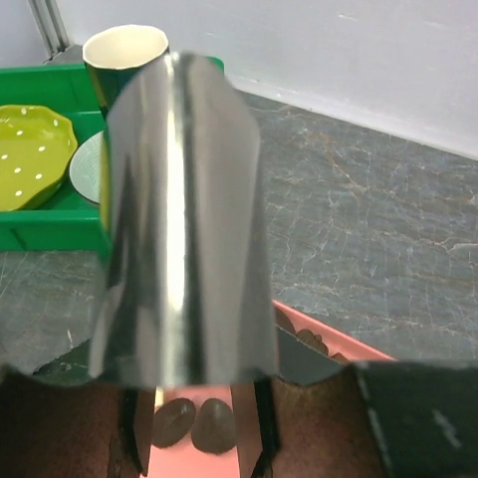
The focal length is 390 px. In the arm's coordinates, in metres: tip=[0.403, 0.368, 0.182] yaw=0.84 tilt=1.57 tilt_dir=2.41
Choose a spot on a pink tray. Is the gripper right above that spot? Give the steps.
Pink tray: at (181, 460)
Spot straight below the gripper: (208, 408)
Offset right in the picture ≈ -0.019 m
Offset up in the picture ≈ -0.028 m
Picture right, in the arm's axes = (cos(yaw), sin(yaw)) = (cos(0.84), sin(0.84)) = (0.667, 0.745)
Picture up, in the arm's axes = (-sin(yaw), cos(yaw)) = (-0.745, 0.667)
Move = offset right × picture right + offset up × picture up = -0.019 × (0.667, 0.745) + (-0.028) × (-0.745, 0.667) = (0.008, -0.033) m
Goal = tip + move = (0.403, 0.368) + (0.008, -0.033) = (0.411, 0.335) m
Distance to move = √(0.008² + (-0.033)²) = 0.034 m
Lined up (within 0.02 m)? 0.034 ≥ 0.02, so no
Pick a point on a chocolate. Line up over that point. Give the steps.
Chocolate: at (214, 427)
Spot straight below the gripper: (208, 408)
Offset right in the picture ≈ 0.004 m
Offset up in the picture ≈ -0.013 m
Picture right, in the arm's axes = (cos(yaw), sin(yaw)) = (cos(0.84), sin(0.84)) = (0.667, 0.745)
Picture up, in the arm's axes = (-sin(yaw), cos(yaw)) = (-0.745, 0.667)
Move = offset right × picture right + offset up × picture up = 0.004 × (0.667, 0.745) + (-0.013) × (-0.745, 0.667) = (0.012, -0.006) m
Goal = tip + move = (0.403, 0.368) + (0.012, -0.006) = (0.415, 0.362) m
Distance to move = √(0.012² + (-0.006)²) = 0.013 m
Already lined up (within 0.02 m)? 0.013 < 0.02, so yes
